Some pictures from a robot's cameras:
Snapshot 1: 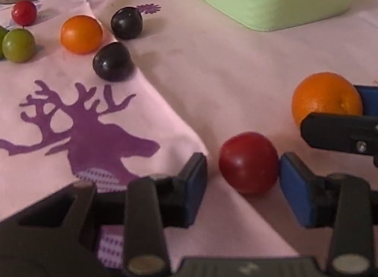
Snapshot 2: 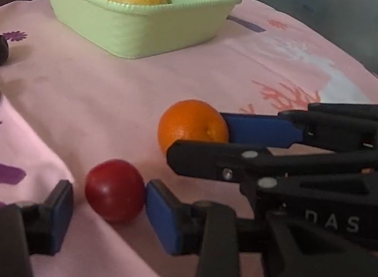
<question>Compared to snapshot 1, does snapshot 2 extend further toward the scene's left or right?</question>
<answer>right</answer>
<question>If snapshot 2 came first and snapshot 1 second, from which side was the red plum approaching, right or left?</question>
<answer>left</answer>
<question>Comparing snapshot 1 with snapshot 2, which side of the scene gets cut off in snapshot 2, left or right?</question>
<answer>left</answer>
